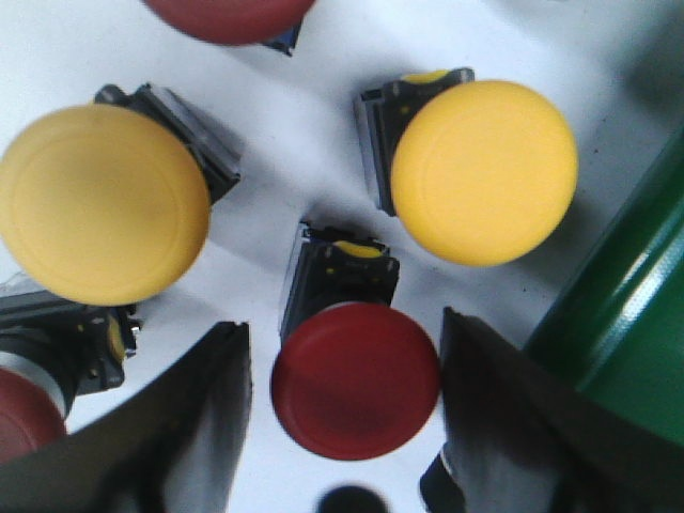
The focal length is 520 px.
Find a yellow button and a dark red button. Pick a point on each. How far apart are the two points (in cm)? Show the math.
Yellow button: at (485, 162), depth ≈ 10.4 cm
Dark red button: at (355, 379), depth ≈ 11.5 cm
Gap in the image plane ≈ 5.3 cm
Depth gap = 11.5 - 10.4 = 1.1 cm
Total distance = √(gap in the image plane² + depth gap²) = √(5.3² + 1.1²) = 5.4 cm
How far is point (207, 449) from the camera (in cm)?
8.9
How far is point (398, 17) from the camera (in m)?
0.168
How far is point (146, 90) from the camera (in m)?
0.139
